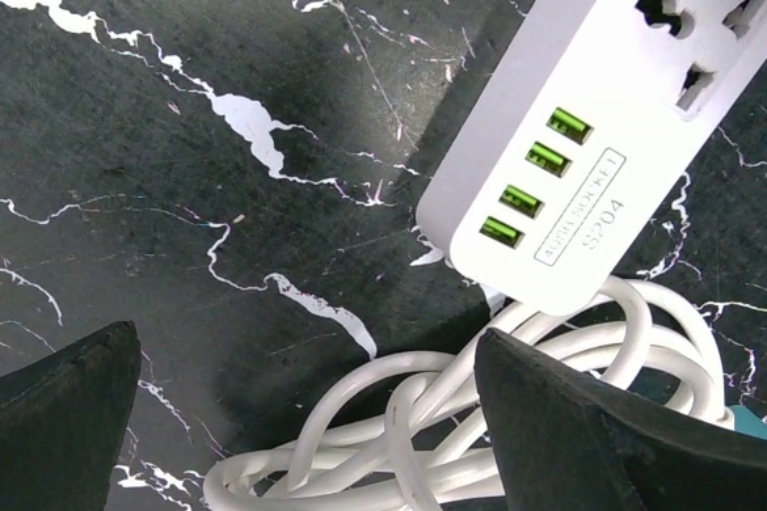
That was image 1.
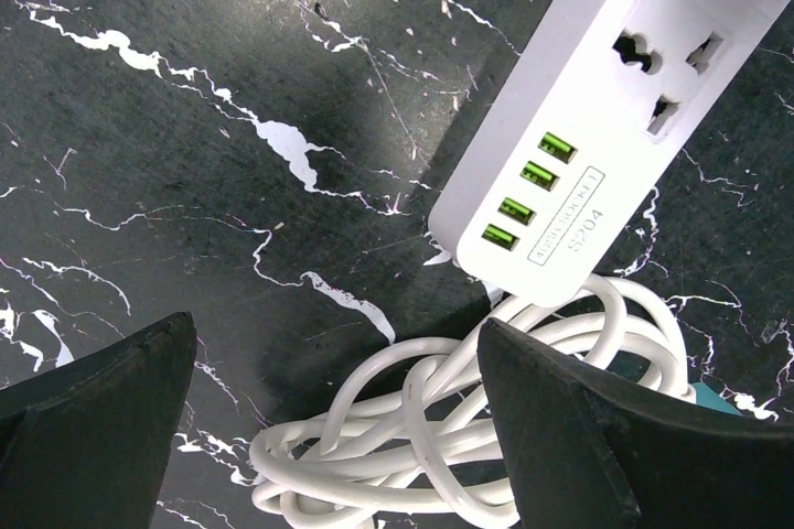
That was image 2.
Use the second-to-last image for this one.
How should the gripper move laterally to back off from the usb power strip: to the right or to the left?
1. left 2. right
1
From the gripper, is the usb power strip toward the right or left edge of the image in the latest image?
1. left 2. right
2
